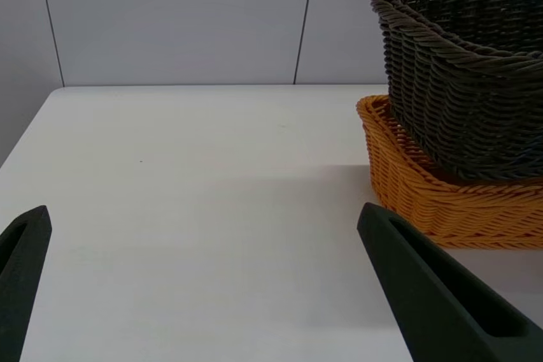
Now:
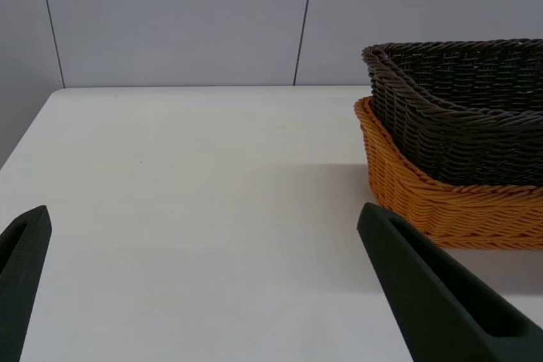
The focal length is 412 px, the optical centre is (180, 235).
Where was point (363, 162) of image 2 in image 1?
[365, 162]
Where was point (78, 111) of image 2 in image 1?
[78, 110]
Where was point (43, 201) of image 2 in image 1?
[42, 201]
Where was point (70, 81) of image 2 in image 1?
[70, 80]
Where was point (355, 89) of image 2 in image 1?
[357, 88]
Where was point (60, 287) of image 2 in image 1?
[60, 287]
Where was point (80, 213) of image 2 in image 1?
[80, 212]
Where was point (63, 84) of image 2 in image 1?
[63, 83]
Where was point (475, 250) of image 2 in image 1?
[479, 250]
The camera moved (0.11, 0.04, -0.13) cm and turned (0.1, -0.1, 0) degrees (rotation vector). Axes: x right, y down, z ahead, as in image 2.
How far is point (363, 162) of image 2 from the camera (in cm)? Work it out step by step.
Same point in image 1: (365, 162)
Lens distortion: small
Without the rotation = (365, 162) rotated by (-0.1, 0.1, 0) degrees = (366, 163)
Shift in x = 366 - 363 = 3 px, too small to triangulate
Depth ≈ 52.6 cm
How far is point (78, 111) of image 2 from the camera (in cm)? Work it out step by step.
Same point in image 1: (78, 110)
Lens distortion: small
Without the rotation = (78, 110) rotated by (-0.1, 0.1, 0) degrees = (79, 111)
Shift in x = 79 - 78 = 1 px, too small to triangulate
Depth ≈ 63.4 cm
